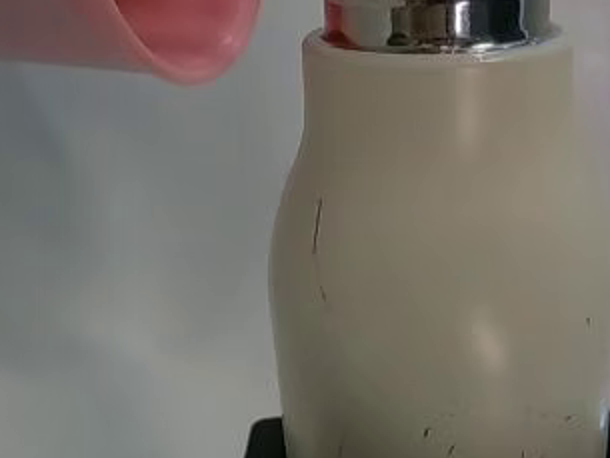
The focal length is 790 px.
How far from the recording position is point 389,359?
0.14m

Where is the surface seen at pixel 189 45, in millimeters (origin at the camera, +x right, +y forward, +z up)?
(-24, 169, 39)

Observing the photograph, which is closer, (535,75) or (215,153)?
(535,75)

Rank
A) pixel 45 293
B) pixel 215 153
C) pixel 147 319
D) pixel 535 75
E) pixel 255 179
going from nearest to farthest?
pixel 535 75
pixel 45 293
pixel 147 319
pixel 215 153
pixel 255 179

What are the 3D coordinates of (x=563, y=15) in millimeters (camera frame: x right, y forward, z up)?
(192, 563, 160)

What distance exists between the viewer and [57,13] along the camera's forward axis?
0.14 metres

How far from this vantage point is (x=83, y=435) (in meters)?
0.27

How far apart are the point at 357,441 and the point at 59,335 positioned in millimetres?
135

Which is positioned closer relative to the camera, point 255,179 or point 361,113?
point 361,113

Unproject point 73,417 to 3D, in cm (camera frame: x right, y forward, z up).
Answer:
(-7.1, 26.2, -5.9)

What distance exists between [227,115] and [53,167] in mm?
111

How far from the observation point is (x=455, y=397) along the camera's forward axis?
13.8 cm

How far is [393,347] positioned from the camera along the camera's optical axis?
0.453 ft

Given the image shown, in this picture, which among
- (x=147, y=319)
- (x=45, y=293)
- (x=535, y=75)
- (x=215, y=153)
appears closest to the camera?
(x=535, y=75)

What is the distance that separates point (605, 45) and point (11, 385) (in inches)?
18.56

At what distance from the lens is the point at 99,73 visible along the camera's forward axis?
26.5 cm

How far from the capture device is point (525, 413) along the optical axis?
0.455 feet

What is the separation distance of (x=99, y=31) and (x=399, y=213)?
59mm

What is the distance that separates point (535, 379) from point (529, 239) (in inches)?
1.02

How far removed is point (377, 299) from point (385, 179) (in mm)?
21

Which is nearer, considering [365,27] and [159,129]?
[365,27]

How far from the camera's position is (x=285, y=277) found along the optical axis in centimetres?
14.7

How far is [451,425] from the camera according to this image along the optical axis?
14.0cm
